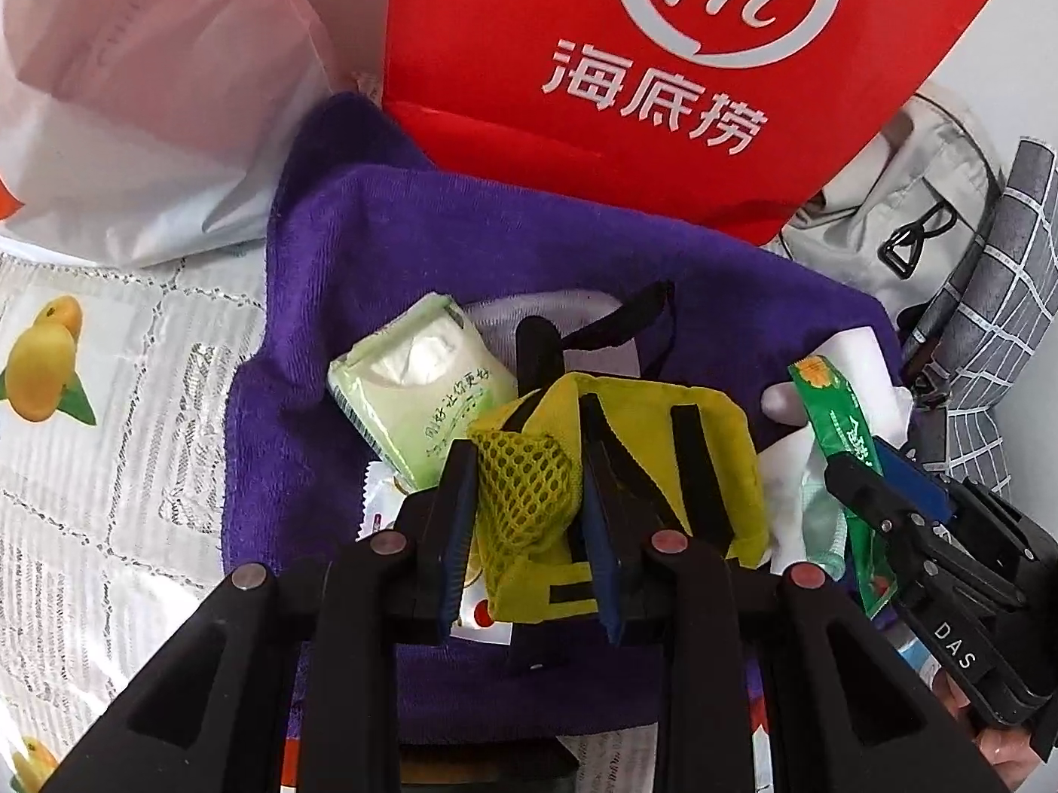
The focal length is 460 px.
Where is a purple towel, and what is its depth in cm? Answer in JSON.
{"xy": [399, 236], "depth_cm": 17.9}
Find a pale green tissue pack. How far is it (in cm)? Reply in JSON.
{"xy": [421, 388], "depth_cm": 14.6}
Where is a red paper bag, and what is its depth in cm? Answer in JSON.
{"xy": [683, 3], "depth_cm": 12.5}
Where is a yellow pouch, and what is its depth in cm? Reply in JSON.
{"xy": [714, 438], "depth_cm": 15.4}
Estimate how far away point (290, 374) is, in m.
0.134
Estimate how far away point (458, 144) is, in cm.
19.7
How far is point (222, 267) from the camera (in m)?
0.177
